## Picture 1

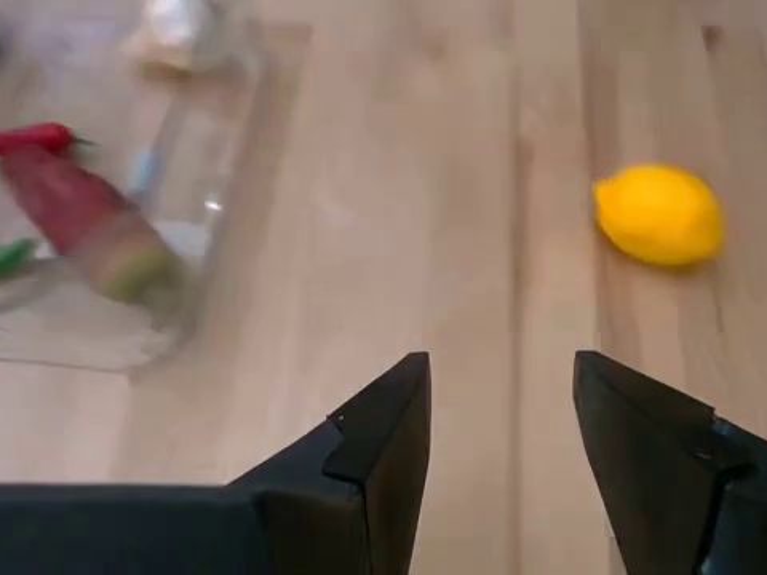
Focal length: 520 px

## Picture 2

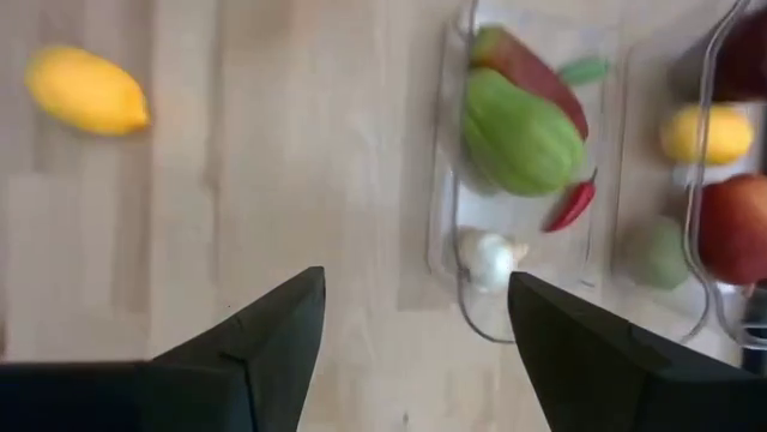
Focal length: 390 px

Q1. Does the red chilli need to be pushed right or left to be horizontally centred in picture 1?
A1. right

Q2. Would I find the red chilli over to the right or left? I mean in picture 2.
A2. right

